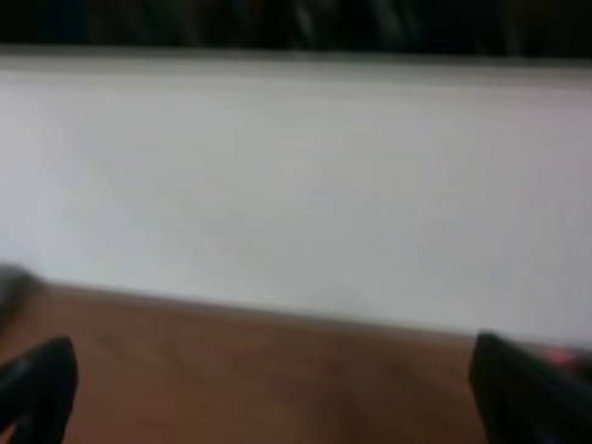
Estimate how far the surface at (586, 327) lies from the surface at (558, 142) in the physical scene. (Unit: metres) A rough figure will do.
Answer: approx 0.27 metres
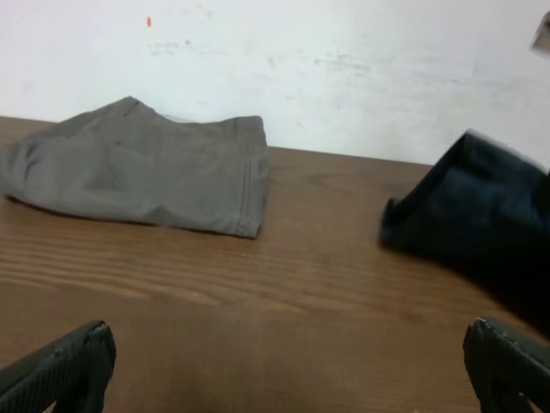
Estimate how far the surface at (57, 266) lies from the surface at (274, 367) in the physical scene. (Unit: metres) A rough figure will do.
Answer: approx 0.21 metres
